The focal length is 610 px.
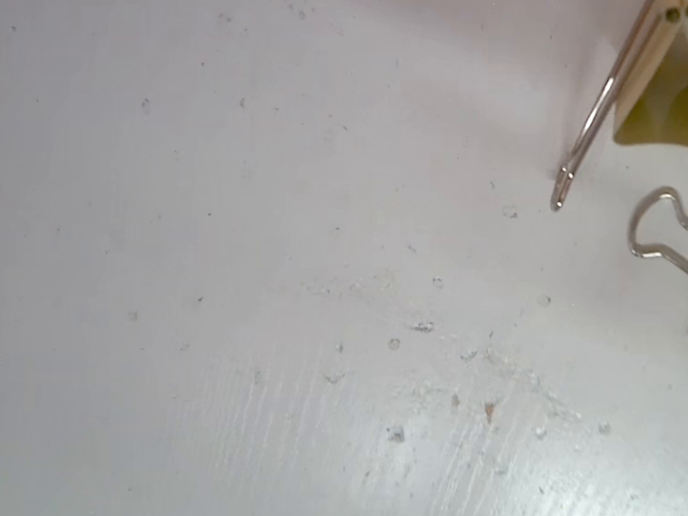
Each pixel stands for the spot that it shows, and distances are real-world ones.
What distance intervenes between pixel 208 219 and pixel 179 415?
7.1 cm

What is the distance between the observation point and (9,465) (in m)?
0.289

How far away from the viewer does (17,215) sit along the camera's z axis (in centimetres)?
26.6

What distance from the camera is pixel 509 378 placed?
0.656 ft

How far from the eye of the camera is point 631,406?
0.184 metres

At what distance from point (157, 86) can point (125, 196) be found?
0.038m

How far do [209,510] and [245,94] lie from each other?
0.145 metres

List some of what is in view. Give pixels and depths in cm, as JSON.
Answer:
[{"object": "desk", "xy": [53, 216], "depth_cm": 26.0}]

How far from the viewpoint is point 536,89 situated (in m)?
0.182

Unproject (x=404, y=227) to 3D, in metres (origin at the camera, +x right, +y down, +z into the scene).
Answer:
(0.021, -0.010, 0.207)

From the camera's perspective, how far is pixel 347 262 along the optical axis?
0.217m

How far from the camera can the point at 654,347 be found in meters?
0.178

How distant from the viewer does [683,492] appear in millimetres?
181

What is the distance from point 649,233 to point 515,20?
0.075m

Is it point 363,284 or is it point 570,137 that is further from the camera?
point 363,284

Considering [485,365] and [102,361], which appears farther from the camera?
[102,361]

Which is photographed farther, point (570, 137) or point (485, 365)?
point (485, 365)

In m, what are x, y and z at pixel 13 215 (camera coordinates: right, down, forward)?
(-0.109, -0.013, 0.267)
